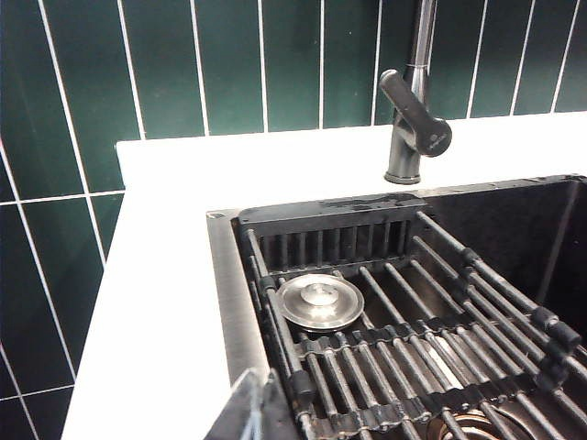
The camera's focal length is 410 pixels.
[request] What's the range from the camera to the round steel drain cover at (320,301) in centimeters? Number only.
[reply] 39.6
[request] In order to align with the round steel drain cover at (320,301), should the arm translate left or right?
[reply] right
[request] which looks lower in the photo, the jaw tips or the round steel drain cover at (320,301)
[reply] the jaw tips
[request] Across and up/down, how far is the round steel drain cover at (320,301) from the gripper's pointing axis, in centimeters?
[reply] right by 2.5, down by 18.0
